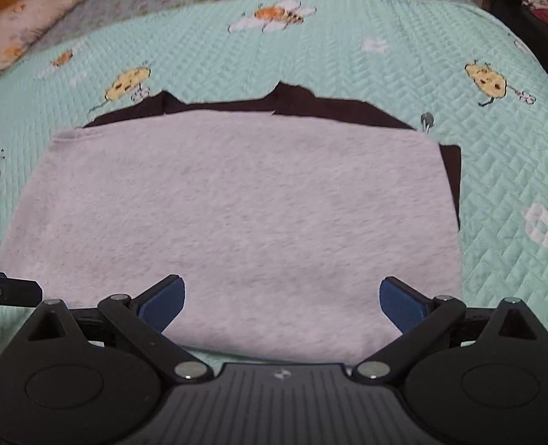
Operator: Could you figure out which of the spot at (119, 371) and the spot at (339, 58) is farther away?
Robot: Between the spot at (119, 371) and the spot at (339, 58), the greater distance from the camera belongs to the spot at (339, 58).
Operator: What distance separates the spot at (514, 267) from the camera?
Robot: The spot at (514, 267) is at a depth of 21.2 cm.
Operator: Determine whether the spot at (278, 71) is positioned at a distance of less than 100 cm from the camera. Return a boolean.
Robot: True
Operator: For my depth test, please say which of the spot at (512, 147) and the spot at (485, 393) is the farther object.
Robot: Comparing the spot at (512, 147) with the spot at (485, 393), the object at greater depth is the spot at (512, 147).
